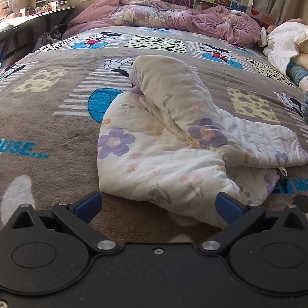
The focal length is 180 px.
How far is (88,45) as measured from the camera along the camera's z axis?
64.8cm

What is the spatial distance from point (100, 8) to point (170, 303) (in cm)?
169.2

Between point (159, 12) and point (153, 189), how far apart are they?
4.875 ft

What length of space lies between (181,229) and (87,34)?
110.2 centimetres

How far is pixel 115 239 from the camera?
0.574 feet

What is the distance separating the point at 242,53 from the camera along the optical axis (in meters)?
0.86

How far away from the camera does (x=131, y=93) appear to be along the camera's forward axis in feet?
1.01

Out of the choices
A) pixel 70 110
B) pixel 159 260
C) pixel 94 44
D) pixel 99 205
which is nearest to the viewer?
pixel 159 260

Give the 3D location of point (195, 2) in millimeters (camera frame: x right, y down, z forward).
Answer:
(370, -1413, 1157)

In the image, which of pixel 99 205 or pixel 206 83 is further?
pixel 206 83

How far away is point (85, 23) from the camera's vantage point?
107.2cm

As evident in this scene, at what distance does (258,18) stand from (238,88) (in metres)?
1.53

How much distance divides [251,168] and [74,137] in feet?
0.92

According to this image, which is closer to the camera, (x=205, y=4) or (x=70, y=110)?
(x=70, y=110)

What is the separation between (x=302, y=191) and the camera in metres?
0.24

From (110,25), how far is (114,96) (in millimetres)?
1105

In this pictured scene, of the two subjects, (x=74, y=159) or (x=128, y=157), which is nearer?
(x=128, y=157)

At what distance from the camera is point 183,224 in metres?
0.20

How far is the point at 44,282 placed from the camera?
3.5 centimetres

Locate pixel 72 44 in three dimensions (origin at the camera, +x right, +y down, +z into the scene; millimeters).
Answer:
(-394, -523, 665)

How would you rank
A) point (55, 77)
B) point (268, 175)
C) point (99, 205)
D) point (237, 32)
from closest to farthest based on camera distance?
1. point (99, 205)
2. point (268, 175)
3. point (55, 77)
4. point (237, 32)

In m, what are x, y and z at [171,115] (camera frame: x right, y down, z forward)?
(0.025, -0.055, 0.247)

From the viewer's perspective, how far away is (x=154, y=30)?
97.3 centimetres
